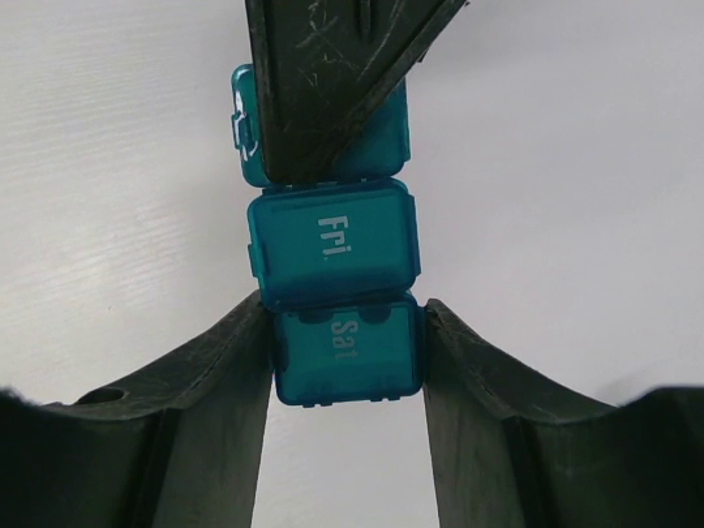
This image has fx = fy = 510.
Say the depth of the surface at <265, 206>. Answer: 4.7 in
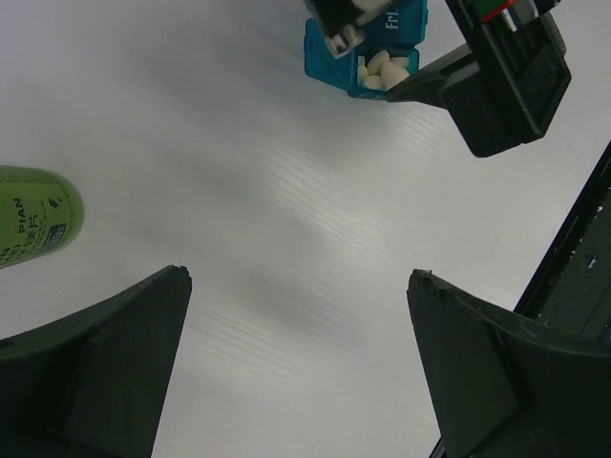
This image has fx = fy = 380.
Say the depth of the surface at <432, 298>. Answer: 4.8 in
